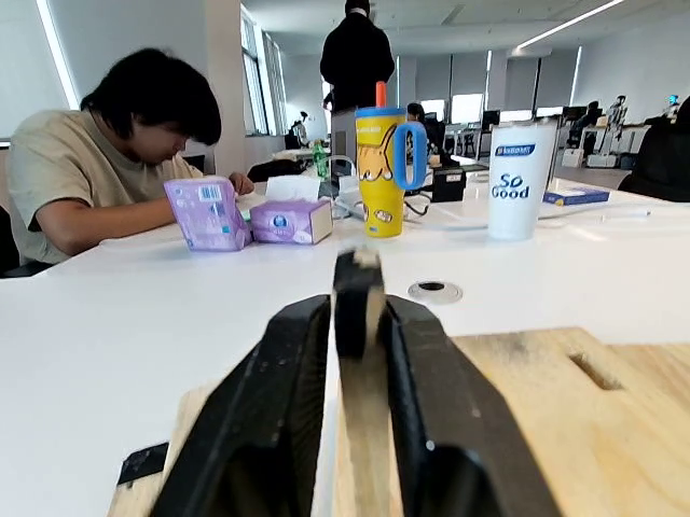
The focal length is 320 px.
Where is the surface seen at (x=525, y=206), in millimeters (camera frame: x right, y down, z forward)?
(260, -112, 489)

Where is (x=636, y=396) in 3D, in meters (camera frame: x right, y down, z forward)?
(0.157, 0.064, 0.179)

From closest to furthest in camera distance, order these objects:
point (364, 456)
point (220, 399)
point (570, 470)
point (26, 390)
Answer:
point (220, 399) < point (364, 456) < point (570, 470) < point (26, 390)

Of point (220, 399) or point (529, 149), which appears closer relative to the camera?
point (220, 399)

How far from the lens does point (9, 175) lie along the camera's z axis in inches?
26.44

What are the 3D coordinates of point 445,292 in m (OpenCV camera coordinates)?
(0.103, 0.013, 0.356)

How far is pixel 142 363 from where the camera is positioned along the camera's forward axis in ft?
0.912

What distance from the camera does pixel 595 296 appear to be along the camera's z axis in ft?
1.103

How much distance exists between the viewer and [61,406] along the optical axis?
236mm

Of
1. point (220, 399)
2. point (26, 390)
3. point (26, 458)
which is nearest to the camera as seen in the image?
point (220, 399)

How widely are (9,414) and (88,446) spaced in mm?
88

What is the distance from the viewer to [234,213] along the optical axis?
0.540m

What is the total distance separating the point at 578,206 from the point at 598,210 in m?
0.043

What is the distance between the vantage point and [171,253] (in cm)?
56.5

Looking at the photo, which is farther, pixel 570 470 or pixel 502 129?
pixel 502 129

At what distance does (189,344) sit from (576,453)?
0.297 metres

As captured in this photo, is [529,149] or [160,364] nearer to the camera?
[160,364]

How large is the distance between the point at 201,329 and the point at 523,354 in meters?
0.285

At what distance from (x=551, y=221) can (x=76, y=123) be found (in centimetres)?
102.6

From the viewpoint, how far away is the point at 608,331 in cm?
28.1

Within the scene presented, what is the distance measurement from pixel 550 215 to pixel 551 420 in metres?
0.564

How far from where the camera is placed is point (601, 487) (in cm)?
13.5

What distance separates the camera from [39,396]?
0.246m
